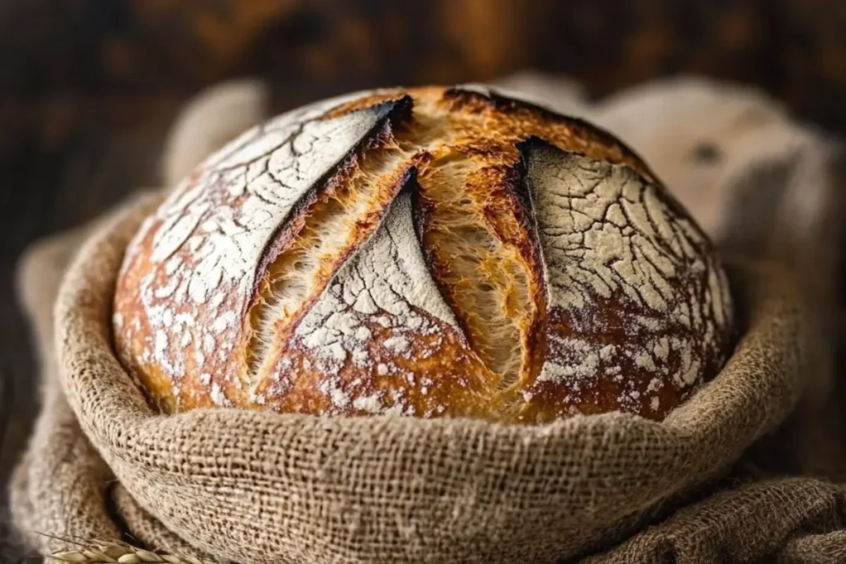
1. What's the end-to-end length of the loaf of bread at 422,271?
(A) 99.1 cm (B) 46.7 cm (C) 210.4 cm (D) 22.0 cm
(D)
2. camera to the loaf of bread at 422,271 distance pls
(A) 158.1 cm (B) 51.4 cm (C) 74.7 cm (D) 108.7 cm
(B)
